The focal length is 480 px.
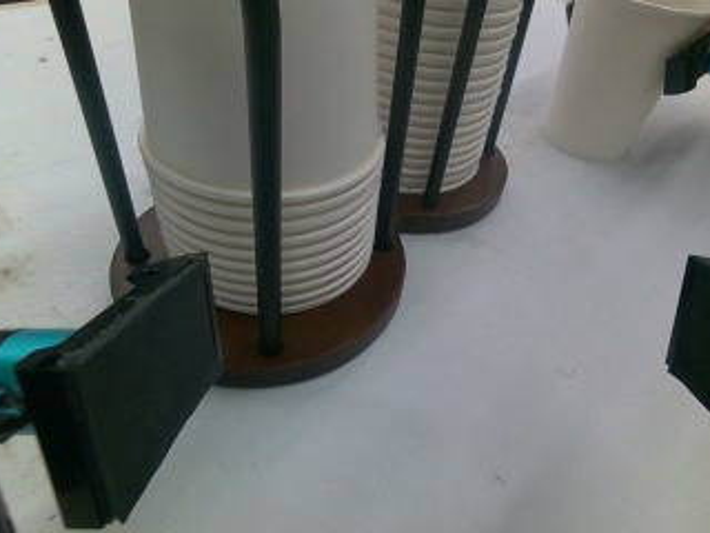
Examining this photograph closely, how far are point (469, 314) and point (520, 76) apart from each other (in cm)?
26.5

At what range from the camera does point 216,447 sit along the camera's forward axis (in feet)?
0.470

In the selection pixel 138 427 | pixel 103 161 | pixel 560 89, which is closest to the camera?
pixel 138 427

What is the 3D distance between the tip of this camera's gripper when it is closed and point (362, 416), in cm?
6.0

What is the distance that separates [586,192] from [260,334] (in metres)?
0.202

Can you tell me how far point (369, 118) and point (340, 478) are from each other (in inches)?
4.12

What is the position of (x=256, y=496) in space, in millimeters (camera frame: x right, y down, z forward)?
(-27, 63, 134)

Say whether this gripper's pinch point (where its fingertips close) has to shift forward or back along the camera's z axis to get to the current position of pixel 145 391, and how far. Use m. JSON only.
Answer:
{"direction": "back", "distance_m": 0.042}

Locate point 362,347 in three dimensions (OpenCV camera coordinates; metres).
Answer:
(0.003, 0.028, 0.168)

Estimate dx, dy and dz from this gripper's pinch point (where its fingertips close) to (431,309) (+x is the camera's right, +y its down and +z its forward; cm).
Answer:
(1.0, 1.0, 7.5)

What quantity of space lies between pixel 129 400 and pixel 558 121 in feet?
0.947

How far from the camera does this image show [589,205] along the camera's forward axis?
249 mm

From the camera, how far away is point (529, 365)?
0.171 metres

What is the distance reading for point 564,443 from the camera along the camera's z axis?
14.9cm

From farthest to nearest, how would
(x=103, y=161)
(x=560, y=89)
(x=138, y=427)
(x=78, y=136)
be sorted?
(x=560, y=89)
(x=78, y=136)
(x=103, y=161)
(x=138, y=427)

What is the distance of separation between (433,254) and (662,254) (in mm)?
117

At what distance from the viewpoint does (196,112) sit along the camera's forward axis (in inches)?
4.86

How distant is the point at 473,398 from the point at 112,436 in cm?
12.2

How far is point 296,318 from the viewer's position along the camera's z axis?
16.5 cm

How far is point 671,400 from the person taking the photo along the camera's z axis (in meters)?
0.163

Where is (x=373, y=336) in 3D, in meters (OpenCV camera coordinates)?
(0.007, 0.025, 0.171)

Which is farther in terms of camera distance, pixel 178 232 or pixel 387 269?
pixel 387 269

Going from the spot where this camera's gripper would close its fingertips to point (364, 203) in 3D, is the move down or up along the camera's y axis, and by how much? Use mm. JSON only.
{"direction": "up", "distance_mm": 28}

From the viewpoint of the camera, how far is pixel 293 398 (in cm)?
15.6

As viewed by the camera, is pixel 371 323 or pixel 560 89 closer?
pixel 371 323

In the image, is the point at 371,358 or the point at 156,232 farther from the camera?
the point at 156,232

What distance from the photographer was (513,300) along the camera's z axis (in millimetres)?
194
